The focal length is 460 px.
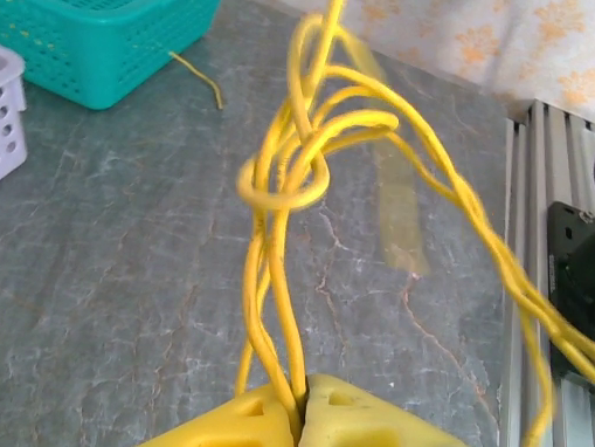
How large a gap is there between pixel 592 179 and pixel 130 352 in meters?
0.510

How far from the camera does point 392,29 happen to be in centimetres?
62.1

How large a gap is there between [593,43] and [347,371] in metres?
0.513

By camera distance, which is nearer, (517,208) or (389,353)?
(389,353)

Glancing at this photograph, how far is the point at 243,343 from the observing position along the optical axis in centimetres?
28.7

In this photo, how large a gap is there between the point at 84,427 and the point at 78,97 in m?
0.259

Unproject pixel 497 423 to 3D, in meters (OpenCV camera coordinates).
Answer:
(0.130, 0.129, 0.293)

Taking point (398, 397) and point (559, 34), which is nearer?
point (398, 397)

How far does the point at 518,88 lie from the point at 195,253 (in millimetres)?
506

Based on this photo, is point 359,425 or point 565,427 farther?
point 565,427

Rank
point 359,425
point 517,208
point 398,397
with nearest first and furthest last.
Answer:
point 359,425 → point 398,397 → point 517,208

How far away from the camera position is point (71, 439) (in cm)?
23.0

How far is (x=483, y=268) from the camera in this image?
38.2 centimetres

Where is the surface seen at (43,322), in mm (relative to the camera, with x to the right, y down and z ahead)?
(-148, 58, 265)

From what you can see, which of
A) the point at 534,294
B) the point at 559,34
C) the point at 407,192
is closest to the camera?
the point at 534,294

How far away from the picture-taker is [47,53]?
33.9 cm

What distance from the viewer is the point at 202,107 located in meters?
0.430

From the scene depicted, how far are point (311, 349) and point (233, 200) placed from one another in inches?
5.29

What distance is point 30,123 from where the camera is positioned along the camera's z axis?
36.4 cm

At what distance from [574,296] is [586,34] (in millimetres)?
353

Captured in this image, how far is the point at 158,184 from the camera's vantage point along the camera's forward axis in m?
0.356

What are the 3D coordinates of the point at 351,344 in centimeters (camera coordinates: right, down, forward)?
(3.6, 8.1, 30.5)

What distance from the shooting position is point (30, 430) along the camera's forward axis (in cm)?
22.9
